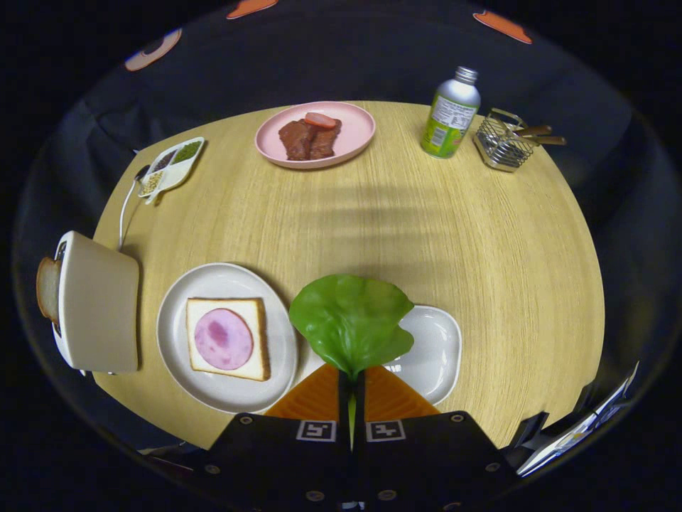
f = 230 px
Question: How far from the camera would you say the leafy greens at [351, 321] is (millimetres)? Roughly is fine. Digits only.
Answer: 130

Question: Which is further off, the bread slice at [255, 334] or the point at [204, 168]?
Answer: point at [204, 168]

Question: Range to the white oval tray at [437, 353] (millimetres)? Roughly is fine. Digits only.
Answer: 226

Question: Let me check the distance from the point at [211, 338] to the white oval tray at [437, 353]. Use millimetres. Roughly is fine. Digits only.
Answer: 262

